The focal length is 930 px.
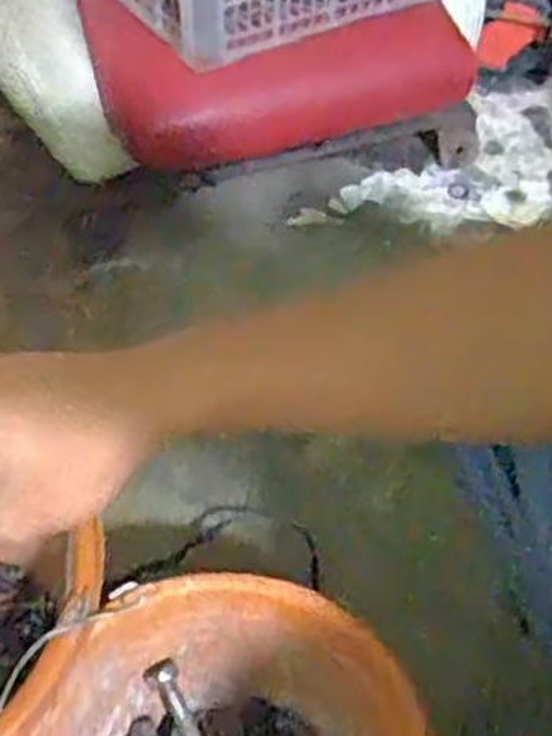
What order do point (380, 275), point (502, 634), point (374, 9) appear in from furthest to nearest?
point (380, 275) > point (374, 9) > point (502, 634)

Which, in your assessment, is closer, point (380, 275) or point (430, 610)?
point (430, 610)

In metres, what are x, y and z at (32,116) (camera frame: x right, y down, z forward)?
(-0.237, -0.244, 0.879)

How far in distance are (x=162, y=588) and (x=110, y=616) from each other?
0.036 meters

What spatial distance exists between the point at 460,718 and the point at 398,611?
0.292 ft

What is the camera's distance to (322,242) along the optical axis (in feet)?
3.410

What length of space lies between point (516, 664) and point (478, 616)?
44mm

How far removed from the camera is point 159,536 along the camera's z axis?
786 mm

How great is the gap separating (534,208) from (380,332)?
0.750 ft

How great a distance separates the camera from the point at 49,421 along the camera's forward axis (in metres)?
0.363

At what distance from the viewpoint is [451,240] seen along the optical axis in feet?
3.403

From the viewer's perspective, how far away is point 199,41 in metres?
0.810

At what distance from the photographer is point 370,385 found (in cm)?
110.4

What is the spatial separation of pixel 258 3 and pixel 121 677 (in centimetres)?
57.8

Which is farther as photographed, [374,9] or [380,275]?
[380,275]

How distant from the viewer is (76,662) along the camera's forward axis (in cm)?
59.8

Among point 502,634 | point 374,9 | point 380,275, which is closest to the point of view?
point 502,634

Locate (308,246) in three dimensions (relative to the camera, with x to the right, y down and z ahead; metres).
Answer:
(0.037, -0.138, 1.041)

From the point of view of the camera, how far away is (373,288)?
3.466 feet

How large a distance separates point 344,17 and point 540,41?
38.2 cm

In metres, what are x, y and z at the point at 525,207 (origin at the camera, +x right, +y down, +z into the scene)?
(0.289, -0.187, 1.067)

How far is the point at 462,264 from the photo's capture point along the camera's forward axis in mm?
1051
